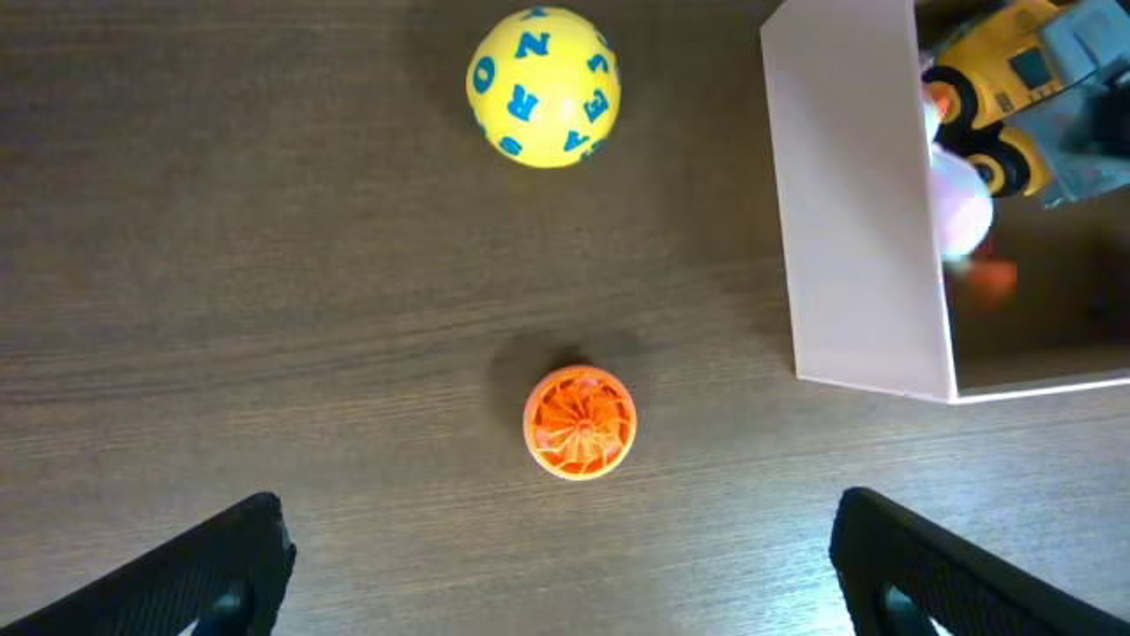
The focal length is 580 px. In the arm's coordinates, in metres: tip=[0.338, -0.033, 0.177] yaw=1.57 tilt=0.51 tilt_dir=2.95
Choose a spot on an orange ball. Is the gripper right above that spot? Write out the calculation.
Orange ball: at (581, 421)
Spot straight below the gripper: (527, 410)
Offset right in the image ≈ 0.025 m
Offset up in the image ≈ -0.005 m
Image right, in the arm's axes = (cos(yaw), sin(yaw)) = (cos(1.57), sin(1.57)) = (0.001, 1.000)
Image up, in the arm's axes = (-sin(yaw), cos(yaw)) = (-1.000, 0.001)
Move = offset right · image right + offset up · image up = 0.025 · (0.001, 1.000) + (-0.005) · (-1.000, 0.001) = (0.005, 0.025) m
Goal = tip + move = (0.338, -0.033) + (0.005, 0.025) = (0.343, -0.008) m
Length of the move = √(0.005² + 0.025²) = 0.025 m
Lined up (within 0.02 m)? 0.025 ≥ 0.02, so no
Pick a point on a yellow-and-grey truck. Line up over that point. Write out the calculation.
Yellow-and-grey truck: at (1016, 73)
Spot straight below the gripper: (527, 410)
Offset right in the image ≈ 0.221 m
Offset up in the image ≈ 0.154 m
Image right, in the arm's axes = (cos(yaw), sin(yaw)) = (cos(1.57), sin(1.57)) = (0.001, 1.000)
Image up, in the arm's axes = (-sin(yaw), cos(yaw)) = (-1.000, 0.001)
Move = offset right · image right + offset up · image up = 0.221 · (0.001, 1.000) + 0.154 · (-1.000, 0.001) = (-0.154, 0.221) m
Goal = tip + move = (0.338, -0.033) + (-0.154, 0.221) = (0.184, 0.188) m
Length of the move = √((-0.154)² + 0.221²) = 0.269 m
Lined up before the move (within 0.02 m)? 0.269 ≥ 0.02, so no
